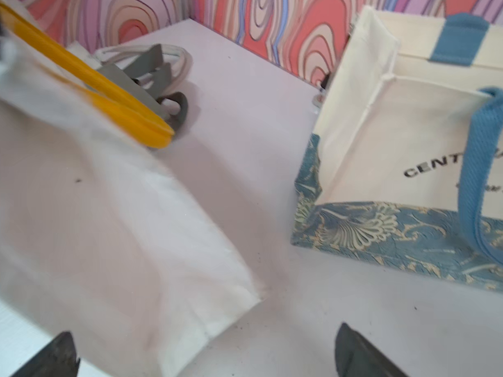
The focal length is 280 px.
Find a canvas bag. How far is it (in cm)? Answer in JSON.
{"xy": [383, 199], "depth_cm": 30.9}
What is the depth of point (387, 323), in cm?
32.8
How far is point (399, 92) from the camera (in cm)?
20.4
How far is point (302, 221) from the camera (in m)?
0.389
